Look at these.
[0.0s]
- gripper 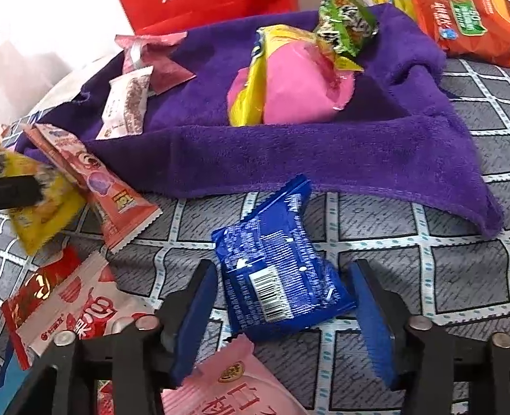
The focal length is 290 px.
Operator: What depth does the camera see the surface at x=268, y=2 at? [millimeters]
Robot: 287 millimeters
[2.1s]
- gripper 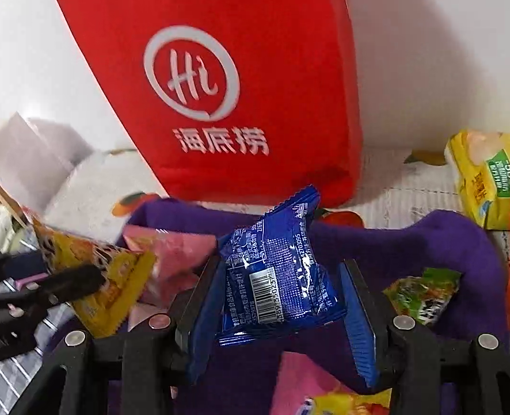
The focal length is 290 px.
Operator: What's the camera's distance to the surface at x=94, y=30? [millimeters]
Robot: 187 millimeters
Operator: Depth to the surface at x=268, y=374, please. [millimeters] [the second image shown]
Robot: 192 millimeters
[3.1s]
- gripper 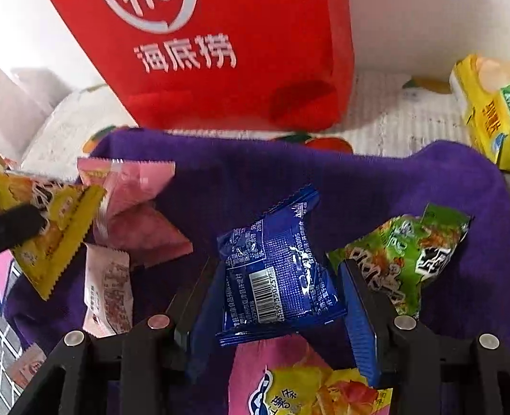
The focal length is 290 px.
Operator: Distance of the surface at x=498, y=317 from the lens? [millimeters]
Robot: 101 millimeters
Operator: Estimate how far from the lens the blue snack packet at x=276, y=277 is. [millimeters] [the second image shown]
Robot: 112 millimeters
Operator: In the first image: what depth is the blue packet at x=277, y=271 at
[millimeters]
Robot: 113 millimeters
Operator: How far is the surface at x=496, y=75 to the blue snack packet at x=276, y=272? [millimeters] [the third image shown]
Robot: 222 millimeters
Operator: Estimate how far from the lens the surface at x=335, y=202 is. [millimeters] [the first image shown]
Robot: 142 millimeters
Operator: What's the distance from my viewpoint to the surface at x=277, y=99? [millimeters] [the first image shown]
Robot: 139 millimeters
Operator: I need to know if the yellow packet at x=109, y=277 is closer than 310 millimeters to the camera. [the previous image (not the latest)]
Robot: yes
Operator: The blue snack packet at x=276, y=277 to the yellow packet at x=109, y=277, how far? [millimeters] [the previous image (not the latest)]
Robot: 116 millimeters
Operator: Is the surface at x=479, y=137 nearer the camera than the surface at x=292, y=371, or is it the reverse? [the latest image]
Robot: the surface at x=292, y=371
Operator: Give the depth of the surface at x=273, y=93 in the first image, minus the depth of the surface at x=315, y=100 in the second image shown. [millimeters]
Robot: -50 millimeters
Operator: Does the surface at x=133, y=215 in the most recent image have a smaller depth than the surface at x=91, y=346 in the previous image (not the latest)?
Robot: no
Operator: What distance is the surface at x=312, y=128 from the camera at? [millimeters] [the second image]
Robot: 209 millimeters
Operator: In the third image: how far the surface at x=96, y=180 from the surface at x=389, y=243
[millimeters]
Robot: 191 millimeters
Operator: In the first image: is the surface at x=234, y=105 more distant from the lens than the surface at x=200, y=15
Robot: no
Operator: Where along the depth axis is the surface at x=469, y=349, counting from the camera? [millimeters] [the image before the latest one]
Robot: 62 millimeters
